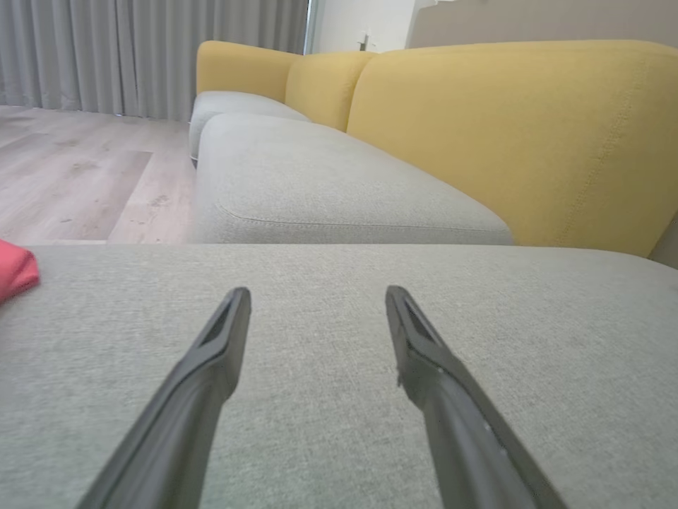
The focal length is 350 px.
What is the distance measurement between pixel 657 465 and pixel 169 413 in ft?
0.692

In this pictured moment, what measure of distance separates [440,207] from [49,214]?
122.0 cm

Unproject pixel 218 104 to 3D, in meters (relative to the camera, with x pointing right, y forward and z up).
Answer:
(-0.566, 1.608, 0.702)

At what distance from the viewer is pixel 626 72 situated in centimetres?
57.4

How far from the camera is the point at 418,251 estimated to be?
358 millimetres

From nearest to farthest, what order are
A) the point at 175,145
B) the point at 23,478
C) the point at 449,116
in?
the point at 23,478 < the point at 449,116 < the point at 175,145

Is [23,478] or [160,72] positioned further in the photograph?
[160,72]

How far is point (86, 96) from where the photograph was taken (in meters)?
2.749

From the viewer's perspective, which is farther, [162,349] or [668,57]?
[668,57]

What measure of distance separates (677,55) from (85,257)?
87.4 cm

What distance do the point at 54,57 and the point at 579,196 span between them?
361.1cm

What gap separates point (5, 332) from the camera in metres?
0.153

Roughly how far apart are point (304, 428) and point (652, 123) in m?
0.737

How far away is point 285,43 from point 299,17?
0.247 metres

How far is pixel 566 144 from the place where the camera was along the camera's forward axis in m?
0.636

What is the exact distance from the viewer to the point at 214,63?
92.69 inches

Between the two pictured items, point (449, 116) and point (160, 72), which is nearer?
point (449, 116)

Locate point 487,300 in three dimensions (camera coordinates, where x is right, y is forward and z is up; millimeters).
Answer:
(112, 267, -35)

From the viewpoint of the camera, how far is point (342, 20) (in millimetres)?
2391

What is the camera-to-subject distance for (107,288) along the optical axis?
0.202 m

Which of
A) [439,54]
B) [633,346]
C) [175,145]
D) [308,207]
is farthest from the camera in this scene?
[175,145]

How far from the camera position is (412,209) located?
1.931 ft

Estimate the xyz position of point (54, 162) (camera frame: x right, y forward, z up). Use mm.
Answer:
(-1332, 1514, 432)
